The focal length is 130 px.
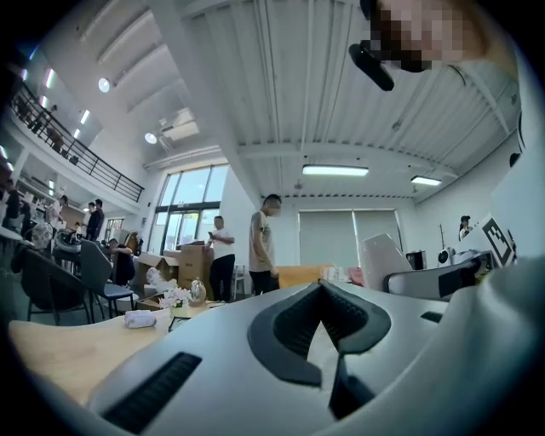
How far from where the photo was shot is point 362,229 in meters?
3.586

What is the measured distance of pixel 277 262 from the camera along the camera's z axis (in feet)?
10.900

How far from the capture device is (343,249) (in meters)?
3.462

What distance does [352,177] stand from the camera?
8.861ft

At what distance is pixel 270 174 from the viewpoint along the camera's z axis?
273.2cm

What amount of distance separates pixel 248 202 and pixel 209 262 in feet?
7.060

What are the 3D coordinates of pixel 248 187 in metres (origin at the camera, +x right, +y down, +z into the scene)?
(-0.633, -0.654, 2.752)

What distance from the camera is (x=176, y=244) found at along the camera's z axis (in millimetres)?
3762

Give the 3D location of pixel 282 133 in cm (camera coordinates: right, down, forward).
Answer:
(7.8, -126.4, 172.8)

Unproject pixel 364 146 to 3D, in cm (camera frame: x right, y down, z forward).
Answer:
(149.4, -123.1, 180.1)

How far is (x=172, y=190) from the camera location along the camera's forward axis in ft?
14.961

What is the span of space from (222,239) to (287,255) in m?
1.845

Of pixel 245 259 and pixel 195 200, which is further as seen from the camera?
pixel 195 200

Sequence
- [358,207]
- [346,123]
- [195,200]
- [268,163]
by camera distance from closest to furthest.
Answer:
[346,123]
[268,163]
[358,207]
[195,200]

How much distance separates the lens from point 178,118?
121.65 inches

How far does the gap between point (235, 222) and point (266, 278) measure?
2.658 m

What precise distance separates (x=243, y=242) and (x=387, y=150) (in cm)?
390.7

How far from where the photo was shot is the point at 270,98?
1.208 metres

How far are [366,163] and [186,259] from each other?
3956 mm

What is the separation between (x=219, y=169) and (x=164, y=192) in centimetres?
278.5

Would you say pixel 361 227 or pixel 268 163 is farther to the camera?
pixel 361 227

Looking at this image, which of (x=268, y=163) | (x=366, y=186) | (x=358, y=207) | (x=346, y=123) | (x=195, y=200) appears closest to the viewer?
(x=346, y=123)
